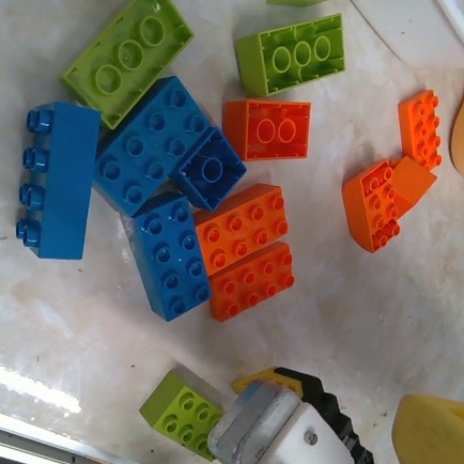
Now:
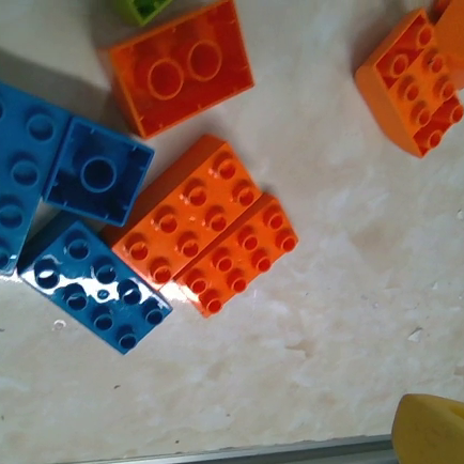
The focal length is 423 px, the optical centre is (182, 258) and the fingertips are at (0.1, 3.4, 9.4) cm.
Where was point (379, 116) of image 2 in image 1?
[350, 220]
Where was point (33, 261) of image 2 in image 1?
[148, 212]
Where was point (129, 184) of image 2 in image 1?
[223, 187]
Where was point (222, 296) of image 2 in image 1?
[240, 304]
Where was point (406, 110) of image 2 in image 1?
[371, 215]
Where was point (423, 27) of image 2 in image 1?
[387, 168]
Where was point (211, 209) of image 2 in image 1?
[260, 228]
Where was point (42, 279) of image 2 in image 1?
[149, 227]
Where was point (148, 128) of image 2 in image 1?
[248, 154]
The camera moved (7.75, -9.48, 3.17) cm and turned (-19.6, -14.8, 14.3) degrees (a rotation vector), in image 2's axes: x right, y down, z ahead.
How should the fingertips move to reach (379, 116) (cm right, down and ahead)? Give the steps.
Same point in image 1: (350, 220)
Lens distortion: small
Without the rotation = (350, 220) rotated by (19.6, 14.8, -14.3) degrees = (486, -28)
Parallax in y = -28 - 116 = -144 px
Pixels from centre = -28 - 258 = -286 px
Depth = (focal length × move down - pixels from centre × move ahead) / parallax = (423 × (-9.48) - (-286) × 3.17) / (-144) = (-4010.04 - (-906.62)) / (-144) = -3103.42 / (-144) = 21.6 cm
Right of the camera = (x - centre x) × depth / focal length = (379 - 182) × 21.6 / 423 = 10.1 cm
Down from the camera = (y - centre y) × depth / focal length = (116 - 258) × 21.6 / 423 = -7.3 cm
From the fingertips = (right, down, depth) - fingertips = (10.1, -7.3, 21.6) - (0.1, 3.4, 9.4) = (10.0, -10.7, 12.2) cm
Would closing now pinch that exact spot? no
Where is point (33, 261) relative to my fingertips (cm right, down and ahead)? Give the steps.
Same point in image 1: (148, 212)
Lens distortion: small
Without the rotation = (148, 212) rotated by (19.6, 14.8, -14.3) degrees = (229, 50)
Parallax in y = 50 - 261 = -211 px
Pixels from centre = 50 - 258 = -208 px
Depth = (focal length × move down - pixels from centre × move ahead) / parallax = (423 × (-9.48) - (-208) × 3.17) / (-211) = (-4010.04 - (-659.36)) / (-211) = -3350.68 / (-211) = 15.9 cm
Right of the camera = (x - centre x) × depth / focal length = (33 - 182) × 15.9 / 423 = -5.6 cm
Down from the camera = (y - centre y) × depth / focal length = (261 - 258) × 15.9 / 423 = 0.1 cm
From the fingertips = (right, down, depth) - fingertips = (-5.6, 0.1, 15.9) - (0.1, 3.4, 9.4) = (-5.7, -3.3, 6.5) cm
Would closing now pinch that exact spot? no
